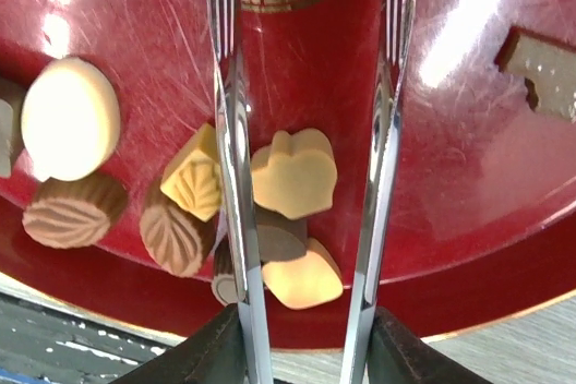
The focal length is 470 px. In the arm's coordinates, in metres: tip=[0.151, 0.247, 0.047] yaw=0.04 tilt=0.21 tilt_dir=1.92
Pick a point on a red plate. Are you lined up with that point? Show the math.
Red plate: pixel (504, 166)
Spot straight below the gripper: (310, 262)
Offset right in the picture ~ 0.062 m
Offset up in the picture ~ 0.036 m
Picture right, in the arm's axes = (cos(yaw), sin(yaw)) = (cos(0.04), sin(0.04)) = (0.999, 0.040)
Picture up, in the arm's axes = (-sin(yaw), cos(yaw)) = (-0.040, 0.999)
Move = offset right * picture right + offset up * picture up = 0.062 * (0.999, 0.040) + 0.036 * (-0.040, 0.999) = (0.060, 0.038) m
Target = tip + move = (0.151, 0.247) + (0.060, 0.038) = (0.211, 0.285) m
Length of the move = sqrt(0.060**2 + 0.038**2) = 0.071 m
Lined up (within 0.02 m)? 0.071 >= 0.02, so no
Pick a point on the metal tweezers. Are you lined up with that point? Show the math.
Metal tweezers: pixel (231, 122)
Spot straight below the gripper: (310, 262)
Offset right in the picture ~ -0.015 m
Offset up in the picture ~ 0.065 m
Picture right, in the arm's axes = (cos(yaw), sin(yaw)) = (cos(0.04), sin(0.04)) = (0.999, 0.040)
Picture up, in the arm's axes = (-sin(yaw), cos(yaw)) = (-0.040, 0.999)
Move = offset right * picture right + offset up * picture up = -0.015 * (0.999, 0.040) + 0.065 * (-0.040, 0.999) = (-0.018, 0.064) m
Target = tip + move = (0.151, 0.247) + (-0.018, 0.064) = (0.133, 0.311) m
Length of the move = sqrt((-0.018)**2 + 0.064**2) = 0.066 m
Lined up (within 0.02 m)? 0.066 >= 0.02, so no
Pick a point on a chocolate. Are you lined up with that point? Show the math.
Chocolate: pixel (73, 212)
Spot straight below the gripper: (310, 262)
Offset right in the picture ~ -0.078 m
Offset up in the picture ~ 0.022 m
Picture right, in the arm's axes = (cos(yaw), sin(yaw)) = (cos(0.04), sin(0.04)) = (0.999, 0.040)
Picture up, in the arm's axes = (-sin(yaw), cos(yaw)) = (-0.040, 0.999)
Move = offset right * picture right + offset up * picture up = -0.078 * (0.999, 0.040) + 0.022 * (-0.040, 0.999) = (-0.079, 0.019) m
Target = tip + move = (0.151, 0.247) + (-0.079, 0.019) = (0.072, 0.266) m
Length of the move = sqrt((-0.079)**2 + 0.019**2) = 0.081 m
Lined up (within 0.02 m)? 0.081 >= 0.02, so no
